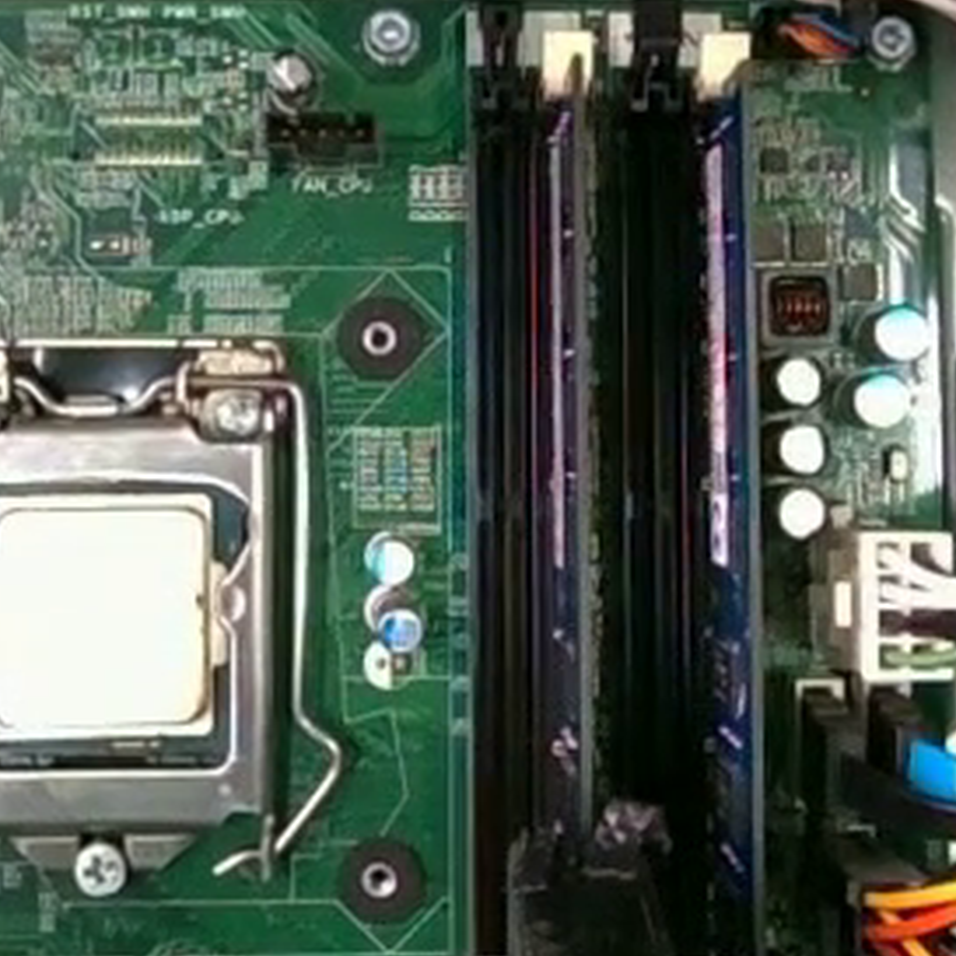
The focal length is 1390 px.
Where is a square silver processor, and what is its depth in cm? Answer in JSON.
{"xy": [96, 649], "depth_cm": 18.7}
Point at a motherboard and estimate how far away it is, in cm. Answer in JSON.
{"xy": [26, 558], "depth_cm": 18.7}
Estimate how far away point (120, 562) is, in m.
0.188
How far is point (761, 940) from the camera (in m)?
0.177
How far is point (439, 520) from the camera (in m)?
0.195
